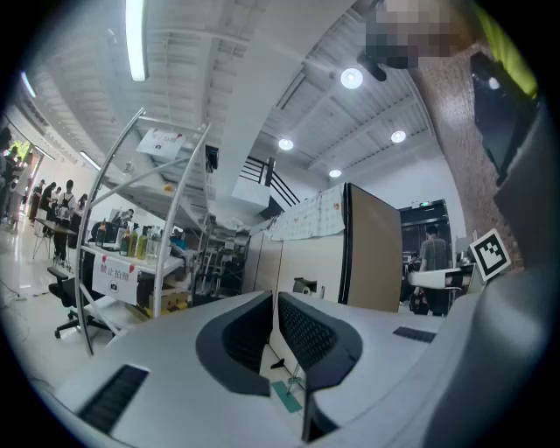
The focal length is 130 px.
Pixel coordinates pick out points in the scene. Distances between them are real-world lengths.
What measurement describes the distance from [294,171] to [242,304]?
19.267 feet

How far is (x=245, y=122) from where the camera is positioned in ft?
3.97

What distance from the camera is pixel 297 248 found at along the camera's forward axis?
1357 mm

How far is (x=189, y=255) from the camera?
4.743ft

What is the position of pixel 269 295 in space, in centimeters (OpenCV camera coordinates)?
(-0.8, 5.5, 9.6)

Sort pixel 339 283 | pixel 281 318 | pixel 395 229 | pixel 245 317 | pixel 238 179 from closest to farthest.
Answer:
pixel 245 317 → pixel 281 318 → pixel 339 283 → pixel 395 229 → pixel 238 179

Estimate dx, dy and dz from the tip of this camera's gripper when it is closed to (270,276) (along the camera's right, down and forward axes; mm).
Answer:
(-141, 670, 1637)

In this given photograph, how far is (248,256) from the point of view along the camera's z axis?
9.615ft

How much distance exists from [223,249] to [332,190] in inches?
139.66

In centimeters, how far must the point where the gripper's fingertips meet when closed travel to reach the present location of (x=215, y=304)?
6.2

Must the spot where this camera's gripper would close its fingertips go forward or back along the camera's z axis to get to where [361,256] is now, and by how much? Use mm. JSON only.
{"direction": "forward", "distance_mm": 756}

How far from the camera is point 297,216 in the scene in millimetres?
1478

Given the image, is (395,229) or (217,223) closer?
(395,229)

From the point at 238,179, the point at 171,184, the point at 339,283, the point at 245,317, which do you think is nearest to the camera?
the point at 245,317

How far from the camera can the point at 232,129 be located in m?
1.31

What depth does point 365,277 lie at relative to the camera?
84.3cm

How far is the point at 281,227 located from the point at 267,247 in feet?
1.69

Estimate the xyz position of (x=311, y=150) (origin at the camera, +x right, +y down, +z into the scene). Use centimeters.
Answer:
(130.4, -306.0, 500.6)

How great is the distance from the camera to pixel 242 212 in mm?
4046

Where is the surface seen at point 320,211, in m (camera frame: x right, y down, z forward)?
(0.356, -0.117, 1.142)

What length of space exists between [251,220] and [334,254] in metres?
3.47

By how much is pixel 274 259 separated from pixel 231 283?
6.449ft

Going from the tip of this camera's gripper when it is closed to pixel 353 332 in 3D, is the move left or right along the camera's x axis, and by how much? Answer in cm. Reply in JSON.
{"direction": "right", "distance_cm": 2.6}

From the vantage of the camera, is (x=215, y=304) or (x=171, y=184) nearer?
(x=215, y=304)

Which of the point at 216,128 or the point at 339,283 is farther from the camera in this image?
the point at 216,128

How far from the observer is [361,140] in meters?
4.02

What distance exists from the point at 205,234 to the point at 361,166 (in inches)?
252.22
